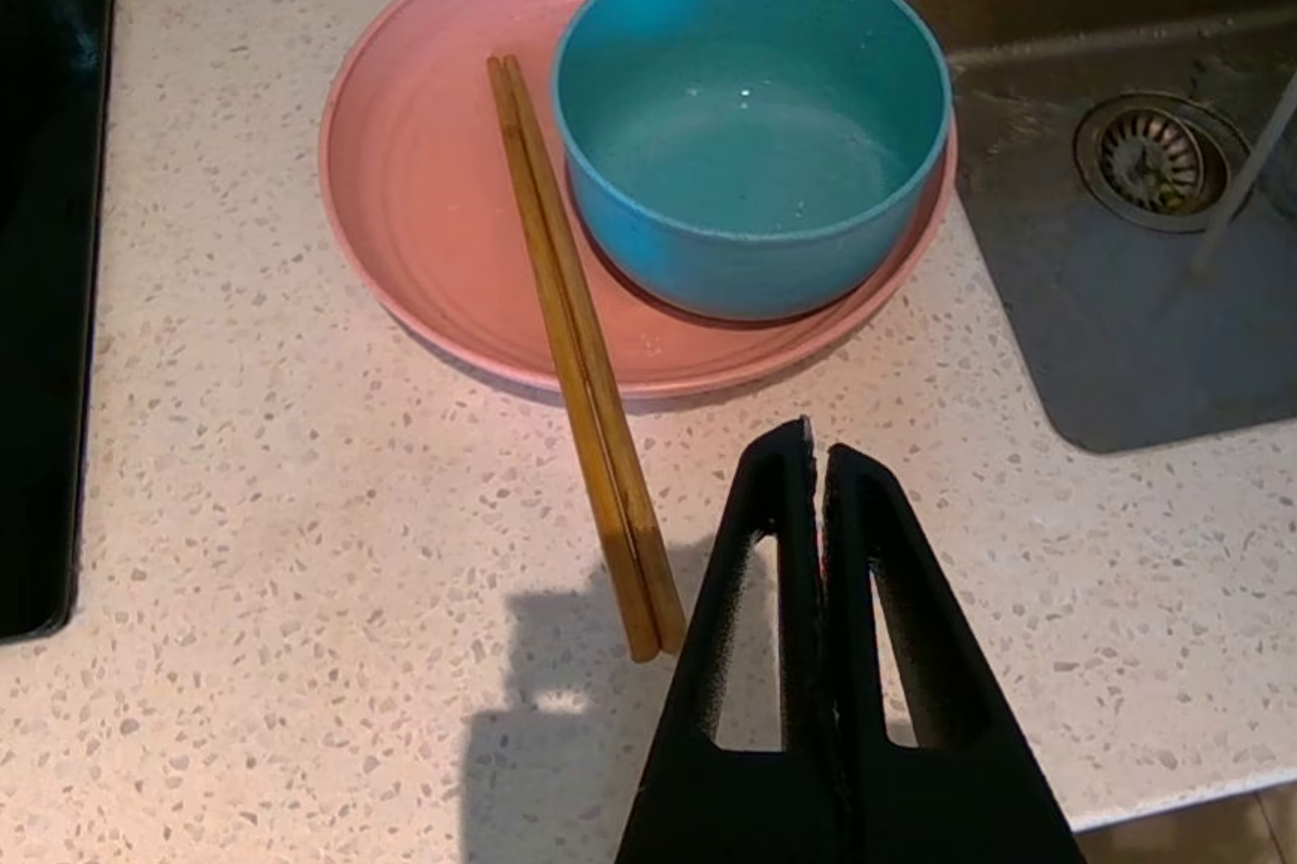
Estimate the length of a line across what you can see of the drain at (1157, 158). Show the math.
True span ≈ 9.6 cm
Opposite edges: (1084, 120), (1223, 193)
Span in pixels = √((1223 − 1084)² + (193 − 120)²) = 157 px
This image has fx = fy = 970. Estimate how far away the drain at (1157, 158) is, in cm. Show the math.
Depth = focal length × true span / span in pixels = 970 × 9.6 / 157 = 59.3 cm
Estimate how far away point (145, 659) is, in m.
0.266
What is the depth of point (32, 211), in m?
0.317
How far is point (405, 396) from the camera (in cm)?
29.9
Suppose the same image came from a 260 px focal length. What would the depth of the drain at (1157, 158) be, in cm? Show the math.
Depth = focal length × true span / span in pixels = 260 × 9.6 / 157 = 15.9 cm
